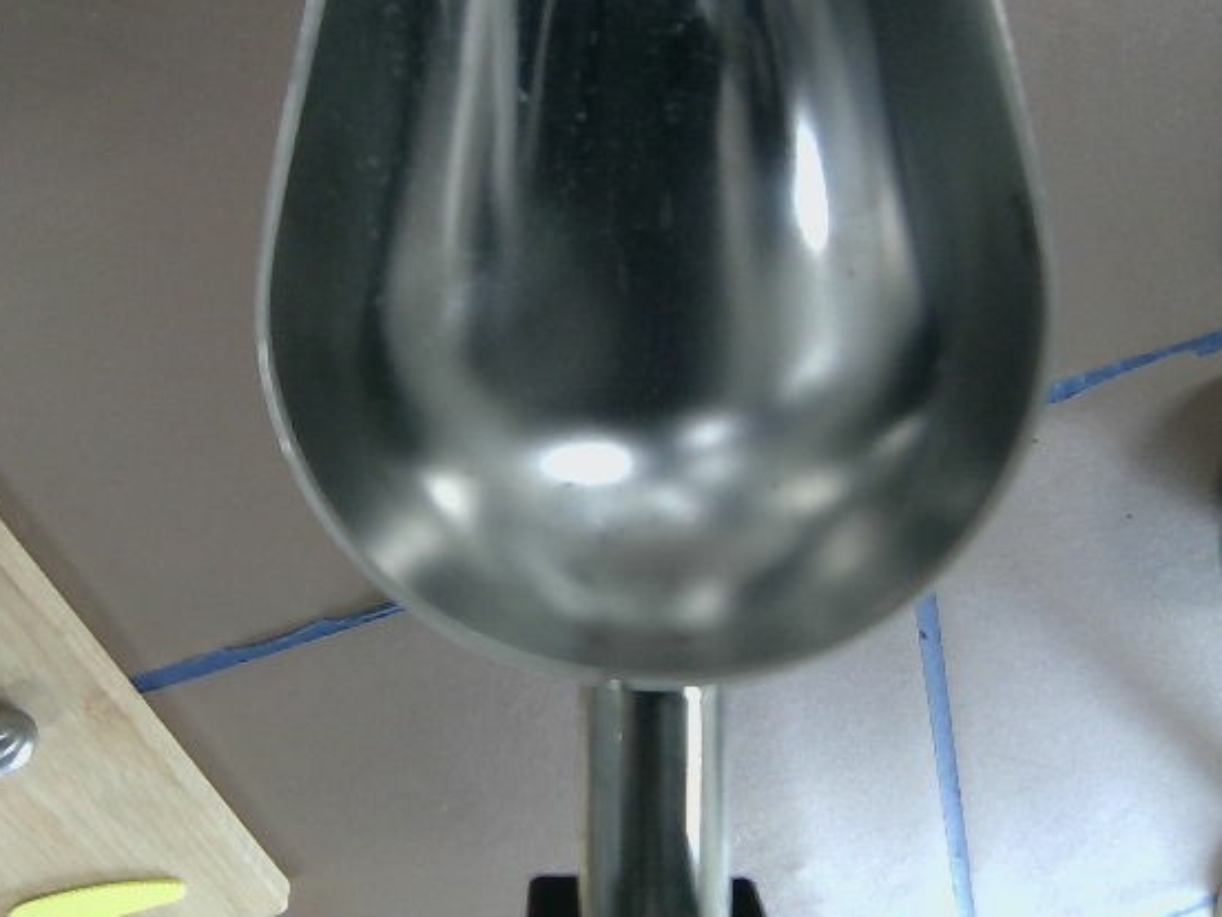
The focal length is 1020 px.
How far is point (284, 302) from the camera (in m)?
0.126
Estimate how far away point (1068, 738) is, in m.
0.536
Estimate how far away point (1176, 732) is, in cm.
54.8
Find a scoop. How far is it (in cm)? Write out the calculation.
Pixel: (654, 308)
Opposite edges: (266, 385), (1037, 385)
Apparent size = 1037 - 266 = 771 px
True size ≈ 10.2 cm
Depth = focal length × true size / apparent size = 1020 × 10.2 / 771 = 13.5 cm
